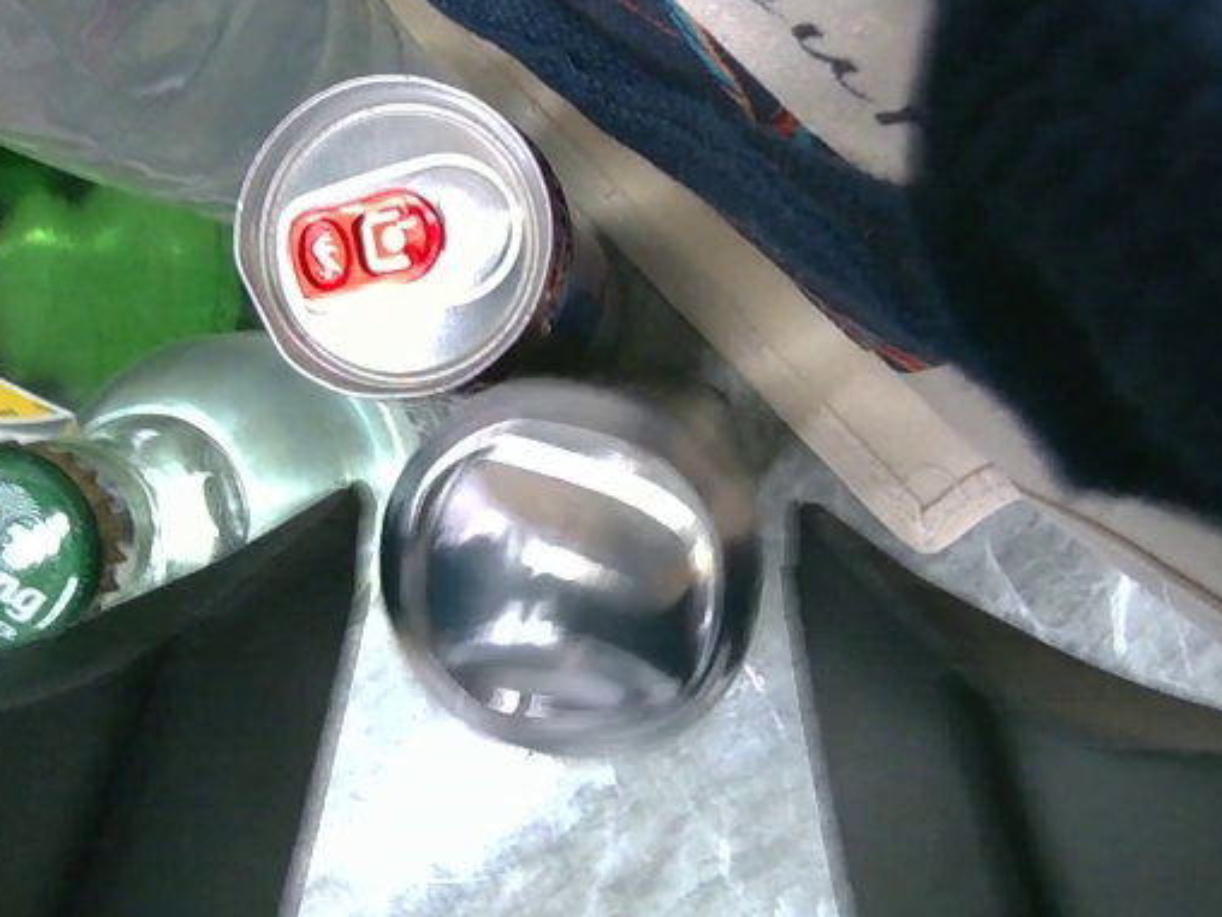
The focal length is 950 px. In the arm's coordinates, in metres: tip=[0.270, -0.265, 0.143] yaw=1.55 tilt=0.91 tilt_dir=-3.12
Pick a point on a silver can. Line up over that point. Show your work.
Silver can: pixel (552, 588)
Going straight down, the gripper lands at: (577, 517)
Gap right in the picture ≈ -0.002 m
Gap up in the picture ≈ -0.008 m
Picture right, in the arm's axes = (cos(yaw), sin(yaw)) = (cos(1.55), sin(1.55)) = (0.021, 1.000)
Picture up, in the arm's axes = (-sin(yaw), cos(yaw)) = (-1.000, 0.021)
Move = gap right × picture right + gap up × picture up = -0.002 × (0.021, 1.000) + (-0.008) × (-1.000, 0.021) = (0.008, -0.002) m
Target = tip + move = (0.270, -0.265) + (0.008, -0.002) = (0.278, -0.267) m
Length of the move = √(0.008² + (-0.002)²) = 0.008 m
Lined up before moving (within 0.02 m)? 0.008 < 0.02, so yes
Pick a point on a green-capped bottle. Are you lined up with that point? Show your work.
Green-capped bottle: pixel (6, 545)
Going straight down, the gripper lands at: (577, 517)
Gap right in the picture ≈ -0.068 m
Gap up in the picture ≈ -0.002 m
Picture right, in the arm's axes = (cos(yaw), sin(yaw)) = (cos(1.55), sin(1.55)) = (0.021, 1.000)
Picture up, in the arm's axes = (-sin(yaw), cos(yaw)) = (-1.000, 0.021)
Move = gap right × picture right + gap up × picture up = -0.068 × (0.021, 1.000) + (-0.002) × (-1.000, 0.021) = (0.001, -0.068) m
Target = tip + move = (0.270, -0.265) + (0.001, -0.068) = (0.271, -0.333) m
Length of the move = √(0.001² + (-0.068)²) = 0.068 m
Lined up (within 0.02 m)? 0.068 ≥ 0.02, so no
